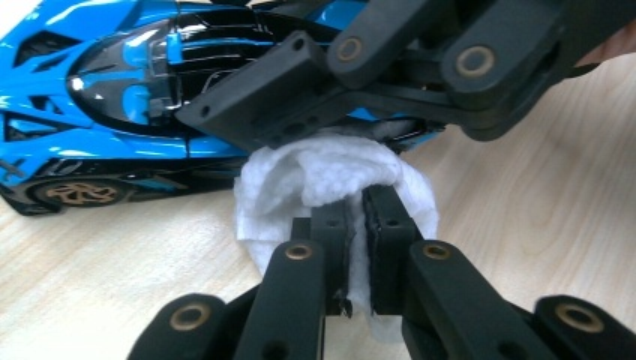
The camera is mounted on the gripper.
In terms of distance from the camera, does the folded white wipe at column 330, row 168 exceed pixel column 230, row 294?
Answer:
No
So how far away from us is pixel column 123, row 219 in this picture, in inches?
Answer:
4.1
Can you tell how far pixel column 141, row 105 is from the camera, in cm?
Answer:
9.5
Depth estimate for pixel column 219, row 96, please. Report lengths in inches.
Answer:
2.9
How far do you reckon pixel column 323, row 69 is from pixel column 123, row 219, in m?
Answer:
0.082
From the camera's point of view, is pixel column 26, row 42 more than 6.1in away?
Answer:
No
